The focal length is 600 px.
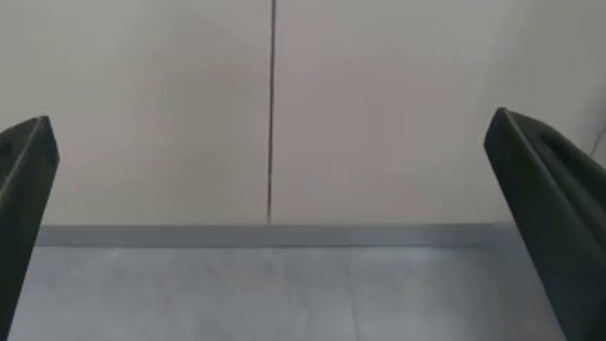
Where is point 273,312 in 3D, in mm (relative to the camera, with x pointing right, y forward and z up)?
(-50, 918, -218)

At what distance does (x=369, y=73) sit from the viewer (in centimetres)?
69.7

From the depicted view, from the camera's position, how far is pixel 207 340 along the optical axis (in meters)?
0.881

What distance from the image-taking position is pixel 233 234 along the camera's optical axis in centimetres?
98.8

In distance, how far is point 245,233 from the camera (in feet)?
3.250

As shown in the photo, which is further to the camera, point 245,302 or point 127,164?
point 245,302

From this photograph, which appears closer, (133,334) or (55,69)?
(55,69)

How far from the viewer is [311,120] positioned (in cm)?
74.1

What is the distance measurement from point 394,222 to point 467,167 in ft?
0.441

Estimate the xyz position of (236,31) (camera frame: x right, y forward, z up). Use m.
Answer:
(-0.075, 0.643, 0.152)

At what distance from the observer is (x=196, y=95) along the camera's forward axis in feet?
2.297

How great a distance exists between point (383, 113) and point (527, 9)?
0.191 m

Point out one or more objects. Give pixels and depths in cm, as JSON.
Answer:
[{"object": "closed cabinet doors", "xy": [432, 8], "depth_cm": 64.1}]

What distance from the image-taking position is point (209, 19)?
629 millimetres

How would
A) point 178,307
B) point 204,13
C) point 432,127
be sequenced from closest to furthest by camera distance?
point 204,13 < point 432,127 < point 178,307

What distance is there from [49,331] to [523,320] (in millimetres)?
711

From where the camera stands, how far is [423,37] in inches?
26.22

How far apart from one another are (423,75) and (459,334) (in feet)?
1.361
